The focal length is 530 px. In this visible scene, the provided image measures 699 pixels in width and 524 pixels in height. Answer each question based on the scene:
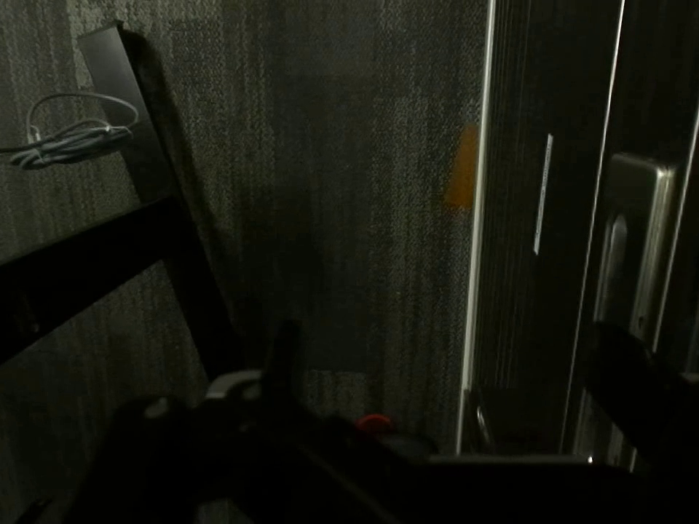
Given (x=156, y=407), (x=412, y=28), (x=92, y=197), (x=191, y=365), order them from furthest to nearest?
(x=191, y=365), (x=92, y=197), (x=412, y=28), (x=156, y=407)

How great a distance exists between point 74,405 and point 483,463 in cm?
120.2

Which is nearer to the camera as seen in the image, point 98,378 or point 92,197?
point 92,197

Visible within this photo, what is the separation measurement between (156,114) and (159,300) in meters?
0.344

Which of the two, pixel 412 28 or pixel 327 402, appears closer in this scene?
pixel 412 28

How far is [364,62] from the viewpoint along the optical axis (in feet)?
2.876

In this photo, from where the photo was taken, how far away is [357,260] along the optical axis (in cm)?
97.7

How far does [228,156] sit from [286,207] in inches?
5.25

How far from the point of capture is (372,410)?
1.065 meters

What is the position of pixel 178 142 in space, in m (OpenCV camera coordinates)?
(-0.296, -0.208, 0.925)

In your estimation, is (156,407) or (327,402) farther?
(327,402)

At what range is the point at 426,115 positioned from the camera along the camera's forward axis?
895mm

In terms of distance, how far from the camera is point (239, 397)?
0.368 ft

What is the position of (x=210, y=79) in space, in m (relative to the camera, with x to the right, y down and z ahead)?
(-0.232, -0.305, 0.893)

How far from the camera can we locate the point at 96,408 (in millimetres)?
1103

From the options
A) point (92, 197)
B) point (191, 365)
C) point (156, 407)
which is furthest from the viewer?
point (191, 365)

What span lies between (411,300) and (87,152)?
2.019ft

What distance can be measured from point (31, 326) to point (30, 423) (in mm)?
780

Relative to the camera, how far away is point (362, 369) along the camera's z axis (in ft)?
3.414

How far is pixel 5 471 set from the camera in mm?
1179

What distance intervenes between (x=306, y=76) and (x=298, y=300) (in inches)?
15.73

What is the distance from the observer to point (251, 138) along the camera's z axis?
36.23 inches

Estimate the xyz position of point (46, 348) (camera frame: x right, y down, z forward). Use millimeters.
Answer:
(-608, 174, 1070)
